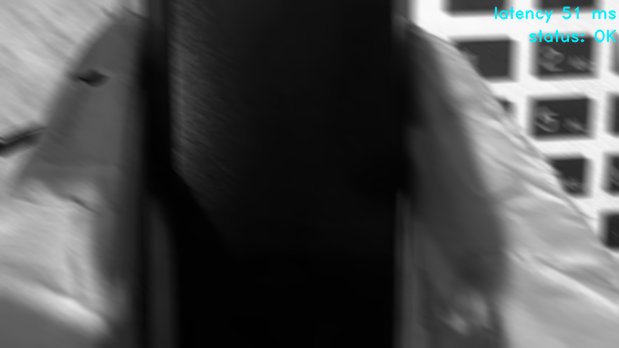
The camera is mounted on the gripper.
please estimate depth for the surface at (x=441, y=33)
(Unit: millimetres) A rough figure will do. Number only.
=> 187
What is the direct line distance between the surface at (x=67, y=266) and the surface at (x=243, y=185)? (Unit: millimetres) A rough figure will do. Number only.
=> 29
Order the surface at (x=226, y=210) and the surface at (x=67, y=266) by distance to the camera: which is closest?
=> surface at (x=67, y=266)
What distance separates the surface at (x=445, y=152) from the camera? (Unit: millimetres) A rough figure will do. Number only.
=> 90
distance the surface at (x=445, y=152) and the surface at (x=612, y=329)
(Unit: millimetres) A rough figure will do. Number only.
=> 27
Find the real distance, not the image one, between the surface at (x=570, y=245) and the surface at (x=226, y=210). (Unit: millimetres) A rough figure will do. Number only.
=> 38
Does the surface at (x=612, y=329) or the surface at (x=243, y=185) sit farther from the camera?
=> surface at (x=243, y=185)
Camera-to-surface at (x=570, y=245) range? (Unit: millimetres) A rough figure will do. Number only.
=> 77
